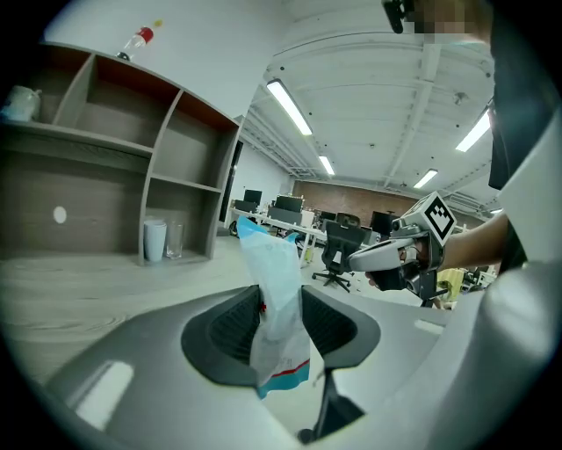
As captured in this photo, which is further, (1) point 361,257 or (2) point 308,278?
(2) point 308,278

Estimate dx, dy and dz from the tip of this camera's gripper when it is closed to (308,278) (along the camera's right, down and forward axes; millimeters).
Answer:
(471, 923, 1980)

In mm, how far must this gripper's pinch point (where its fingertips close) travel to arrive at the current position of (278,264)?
26

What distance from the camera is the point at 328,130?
2.44m

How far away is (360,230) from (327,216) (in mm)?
3215

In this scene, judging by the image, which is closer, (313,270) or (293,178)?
(313,270)

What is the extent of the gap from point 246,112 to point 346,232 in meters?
1.62

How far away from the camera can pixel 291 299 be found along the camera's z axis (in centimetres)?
9.3

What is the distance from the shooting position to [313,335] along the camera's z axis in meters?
0.08

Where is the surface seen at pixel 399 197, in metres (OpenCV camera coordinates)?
(3.943, -0.760, 3.427)

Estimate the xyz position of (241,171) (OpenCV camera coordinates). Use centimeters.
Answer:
(-114.8, -145.7, 373.4)

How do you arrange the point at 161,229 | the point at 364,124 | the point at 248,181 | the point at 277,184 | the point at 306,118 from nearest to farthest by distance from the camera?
the point at 161,229 < the point at 364,124 < the point at 306,118 < the point at 248,181 < the point at 277,184

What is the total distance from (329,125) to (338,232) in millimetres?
2205

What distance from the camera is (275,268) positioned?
96mm

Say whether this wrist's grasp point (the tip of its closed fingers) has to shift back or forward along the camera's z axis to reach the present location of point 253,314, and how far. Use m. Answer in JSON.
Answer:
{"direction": "back", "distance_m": 0.026}

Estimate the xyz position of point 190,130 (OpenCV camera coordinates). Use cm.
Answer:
(-35.3, -35.3, 39.7)

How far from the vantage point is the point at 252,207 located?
3.23 m

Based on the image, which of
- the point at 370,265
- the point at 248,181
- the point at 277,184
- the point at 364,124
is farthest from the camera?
the point at 277,184

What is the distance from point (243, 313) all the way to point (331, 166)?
13.600 feet

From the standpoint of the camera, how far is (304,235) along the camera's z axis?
3.26 meters

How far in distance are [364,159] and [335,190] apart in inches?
62.95

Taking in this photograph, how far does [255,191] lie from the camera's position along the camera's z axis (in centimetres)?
336.1

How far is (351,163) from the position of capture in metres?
3.57

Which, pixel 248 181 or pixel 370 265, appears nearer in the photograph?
pixel 370 265

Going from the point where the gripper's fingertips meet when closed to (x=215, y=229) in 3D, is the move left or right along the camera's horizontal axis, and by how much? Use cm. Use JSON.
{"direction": "left", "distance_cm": 26.7}

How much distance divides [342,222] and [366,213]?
3.18 meters

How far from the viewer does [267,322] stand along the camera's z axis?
9.0 centimetres
